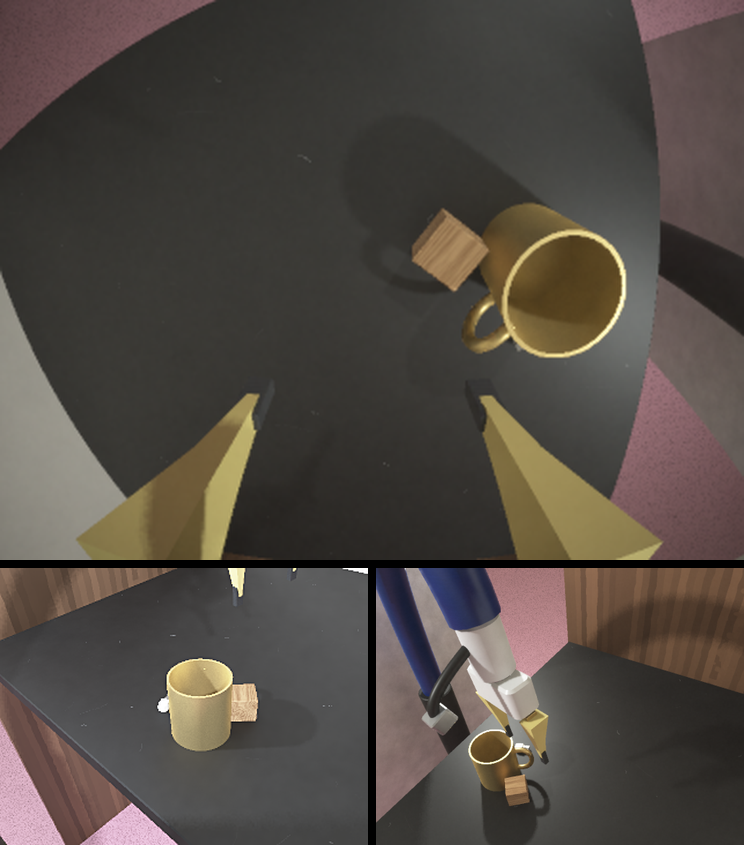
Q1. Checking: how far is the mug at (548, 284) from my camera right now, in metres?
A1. It's about 0.303 m away.

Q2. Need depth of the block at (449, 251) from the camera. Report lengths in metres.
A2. Roughly 0.266 m.

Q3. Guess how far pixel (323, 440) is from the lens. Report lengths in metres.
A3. Somewhere near 0.400 m.

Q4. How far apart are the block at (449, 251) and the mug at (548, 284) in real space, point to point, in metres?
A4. Around 0.108 m, point to point.

